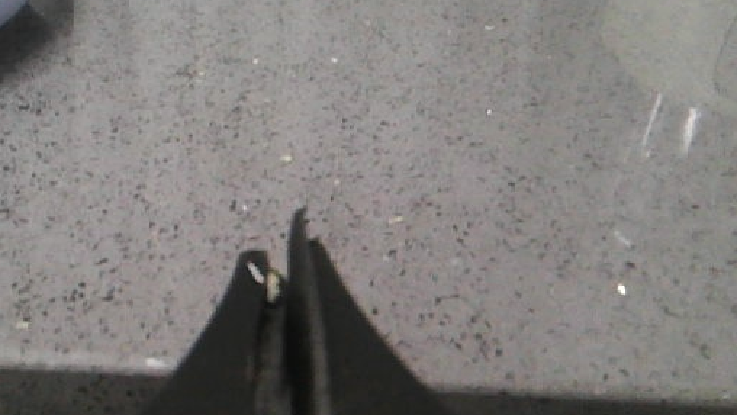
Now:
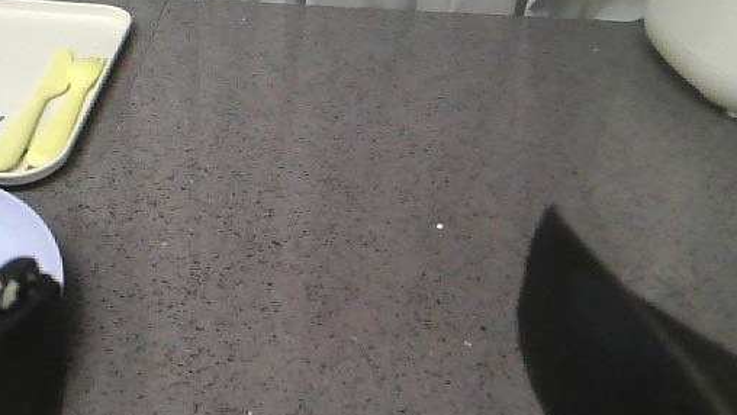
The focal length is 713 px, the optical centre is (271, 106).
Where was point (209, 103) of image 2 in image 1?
out of view
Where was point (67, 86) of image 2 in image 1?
out of view
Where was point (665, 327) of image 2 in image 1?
on the gripper
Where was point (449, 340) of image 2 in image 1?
[466, 26]
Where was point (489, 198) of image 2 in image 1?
out of view
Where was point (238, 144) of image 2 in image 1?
out of view
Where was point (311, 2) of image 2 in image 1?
out of view
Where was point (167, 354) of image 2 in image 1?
[161, 25]
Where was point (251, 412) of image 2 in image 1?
[253, 62]
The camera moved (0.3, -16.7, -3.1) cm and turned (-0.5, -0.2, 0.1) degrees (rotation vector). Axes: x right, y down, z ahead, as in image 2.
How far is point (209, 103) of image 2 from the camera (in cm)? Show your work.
In image 1: out of view, so can't triangulate
Estimated depth ~ 56.8 cm
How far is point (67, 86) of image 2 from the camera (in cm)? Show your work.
In image 1: out of view, so can't triangulate
Estimated depth ~ 56.5 cm
